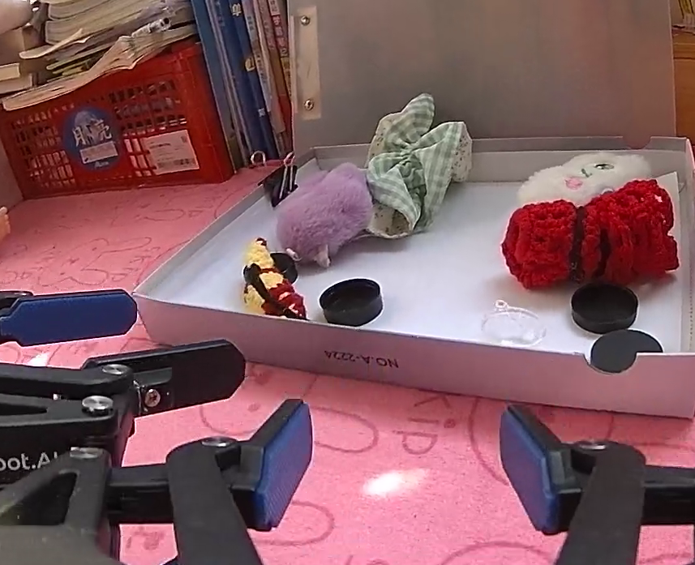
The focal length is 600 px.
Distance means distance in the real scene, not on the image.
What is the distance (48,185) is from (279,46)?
0.396m

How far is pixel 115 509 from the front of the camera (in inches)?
3.35

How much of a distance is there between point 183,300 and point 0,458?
0.260 m

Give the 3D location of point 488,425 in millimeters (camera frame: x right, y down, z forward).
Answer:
(57, 59, 240)

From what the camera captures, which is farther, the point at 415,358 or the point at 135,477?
the point at 415,358

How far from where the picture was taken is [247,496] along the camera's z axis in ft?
0.293

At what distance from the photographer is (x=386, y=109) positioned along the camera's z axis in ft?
1.552

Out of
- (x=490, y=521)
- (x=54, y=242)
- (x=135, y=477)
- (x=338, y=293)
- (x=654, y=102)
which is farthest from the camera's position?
(x=54, y=242)

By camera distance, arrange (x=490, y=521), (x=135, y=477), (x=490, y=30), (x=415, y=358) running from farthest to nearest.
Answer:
(x=490, y=30), (x=415, y=358), (x=490, y=521), (x=135, y=477)

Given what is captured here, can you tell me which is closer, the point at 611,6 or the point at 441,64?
the point at 611,6

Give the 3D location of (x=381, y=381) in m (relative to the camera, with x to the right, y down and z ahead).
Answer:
(0.015, 0.045, 0.274)

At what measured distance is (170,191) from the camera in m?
0.595

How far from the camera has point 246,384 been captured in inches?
11.85

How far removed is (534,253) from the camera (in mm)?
287

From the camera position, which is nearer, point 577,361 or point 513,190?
point 577,361

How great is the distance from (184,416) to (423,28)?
33.5cm

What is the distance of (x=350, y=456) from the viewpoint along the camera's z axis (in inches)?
9.59

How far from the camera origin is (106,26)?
19.45 inches

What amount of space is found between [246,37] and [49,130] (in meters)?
0.318

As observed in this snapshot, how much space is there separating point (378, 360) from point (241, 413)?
0.240 ft

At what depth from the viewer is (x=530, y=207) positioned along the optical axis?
29.4 centimetres

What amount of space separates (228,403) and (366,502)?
3.90 inches

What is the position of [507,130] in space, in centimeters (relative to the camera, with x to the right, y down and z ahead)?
(11.8, -11.4, 43.0)
